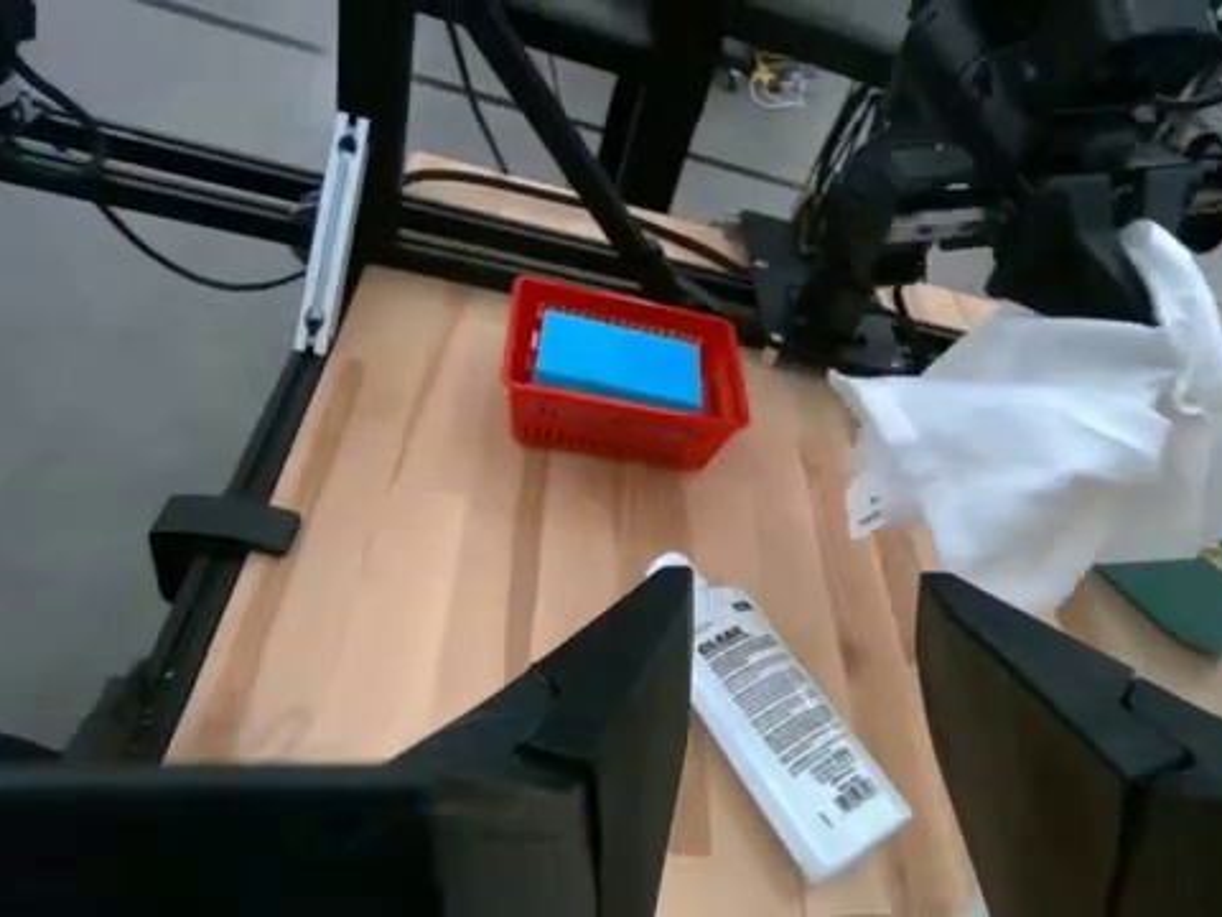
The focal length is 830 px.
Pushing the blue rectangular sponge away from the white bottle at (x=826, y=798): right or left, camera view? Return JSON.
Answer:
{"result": "left"}
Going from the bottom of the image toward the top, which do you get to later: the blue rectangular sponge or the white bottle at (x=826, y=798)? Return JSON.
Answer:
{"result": "the blue rectangular sponge"}
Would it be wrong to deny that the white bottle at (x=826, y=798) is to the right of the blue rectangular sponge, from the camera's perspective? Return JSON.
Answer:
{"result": "yes"}
